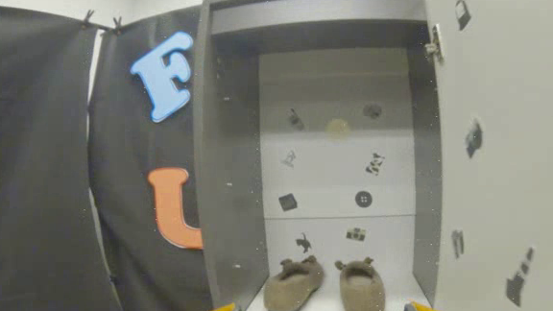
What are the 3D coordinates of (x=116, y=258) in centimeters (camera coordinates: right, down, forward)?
(-63.7, 42.9, 101.8)

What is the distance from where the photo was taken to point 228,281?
0.48 m

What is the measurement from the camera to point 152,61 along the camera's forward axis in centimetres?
109.0

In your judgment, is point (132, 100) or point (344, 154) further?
point (132, 100)

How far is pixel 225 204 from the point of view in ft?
1.72

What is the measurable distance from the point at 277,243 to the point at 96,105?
975 millimetres

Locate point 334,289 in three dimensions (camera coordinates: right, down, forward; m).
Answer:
(0.114, 0.314, 0.572)

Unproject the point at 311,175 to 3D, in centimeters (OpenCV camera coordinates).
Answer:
(7.7, 5.0, 68.5)

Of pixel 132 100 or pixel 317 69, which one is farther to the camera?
pixel 132 100

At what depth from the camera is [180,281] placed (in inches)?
37.08

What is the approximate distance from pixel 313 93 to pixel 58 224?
39.46 inches

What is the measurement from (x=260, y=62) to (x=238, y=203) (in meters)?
0.40

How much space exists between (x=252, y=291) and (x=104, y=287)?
0.82 metres

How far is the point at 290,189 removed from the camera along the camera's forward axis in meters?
0.69

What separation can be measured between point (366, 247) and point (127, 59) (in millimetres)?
1189

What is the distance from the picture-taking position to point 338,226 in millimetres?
658

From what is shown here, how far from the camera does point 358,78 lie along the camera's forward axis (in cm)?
68.2

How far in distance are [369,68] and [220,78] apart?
1.147ft

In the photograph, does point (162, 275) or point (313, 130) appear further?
point (162, 275)

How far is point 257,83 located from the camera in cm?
71.9

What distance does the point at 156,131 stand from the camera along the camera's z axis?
1.04 meters
